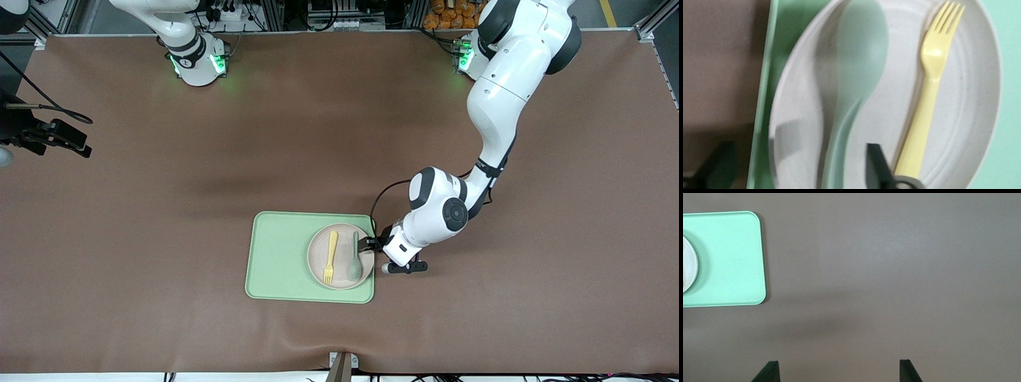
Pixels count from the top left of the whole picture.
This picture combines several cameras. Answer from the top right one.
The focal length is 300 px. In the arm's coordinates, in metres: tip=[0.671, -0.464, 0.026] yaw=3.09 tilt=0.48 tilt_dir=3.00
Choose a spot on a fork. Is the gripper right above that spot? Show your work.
Fork: at (930, 74)
Going straight down, the gripper lands at: (790, 155)
Offset right in the image ≈ 0.117 m
Offset up in the image ≈ 0.036 m
Image right, in the arm's axes = (cos(yaw), sin(yaw)) = (cos(3.09), sin(3.09)) = (-0.999, 0.052)
Image up, in the arm's axes = (-sin(yaw), cos(yaw)) = (-0.052, -0.999)
Move = offset right × image right + offset up × image up = 0.117 × (-0.999, 0.052) + 0.036 × (-0.052, -0.999) = (-0.119, -0.030) m
New position = tip + move = (0.671, -0.464) + (-0.119, -0.030) = (0.552, -0.494) m
Distance to move = √((-0.119)² + (-0.030)²) = 0.123 m
Lined up (within 0.02 m)? 0.123 ≥ 0.02, so no
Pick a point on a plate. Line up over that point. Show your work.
Plate: at (969, 89)
Going straight down, the gripper lands at: (790, 155)
Offset right in the image ≈ 0.165 m
Offset up in the image ≈ 0.018 m
Image right, in the arm's axes = (cos(yaw), sin(yaw)) = (cos(3.09), sin(3.09)) = (-0.999, 0.052)
Image up, in the arm's axes = (-sin(yaw), cos(yaw)) = (-0.052, -0.999)
Move = offset right × image right + offset up × image up = 0.165 × (-0.999, 0.052) + 0.018 × (-0.052, -0.999) = (-0.166, -0.009) m
New position = tip + move = (0.671, -0.464) + (-0.166, -0.009) = (0.505, -0.473) m
Distance to move = √((-0.166)² + (-0.009)²) = 0.166 m
Lined up already (within 0.02 m)? 0.166 ≥ 0.02, so no
